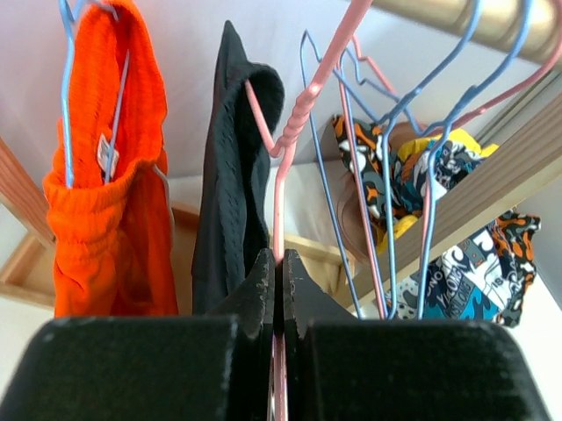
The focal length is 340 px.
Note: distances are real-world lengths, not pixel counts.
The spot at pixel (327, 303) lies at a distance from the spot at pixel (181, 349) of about 58 millimetres.
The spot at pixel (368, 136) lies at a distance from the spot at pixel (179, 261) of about 439 millimetres.
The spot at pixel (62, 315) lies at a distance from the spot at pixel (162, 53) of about 403 millimetres.
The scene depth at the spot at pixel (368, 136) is 678 millimetres.
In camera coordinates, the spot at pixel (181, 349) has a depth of 32 millimetres.
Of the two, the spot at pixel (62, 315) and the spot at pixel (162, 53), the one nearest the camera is the spot at pixel (62, 315).
